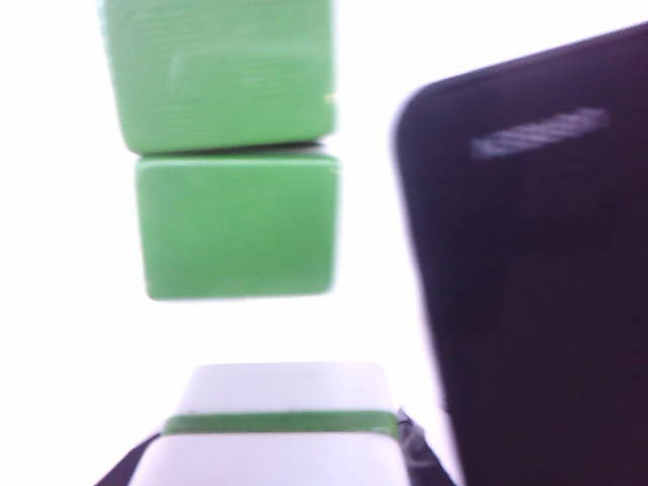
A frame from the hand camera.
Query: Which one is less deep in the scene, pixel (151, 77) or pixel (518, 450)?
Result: Pixel (151, 77), it seems.
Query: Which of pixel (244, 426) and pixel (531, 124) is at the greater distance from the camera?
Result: Pixel (531, 124) sits farther back.
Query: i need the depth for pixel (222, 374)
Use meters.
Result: The camera is 0.099 meters from pixel (222, 374).
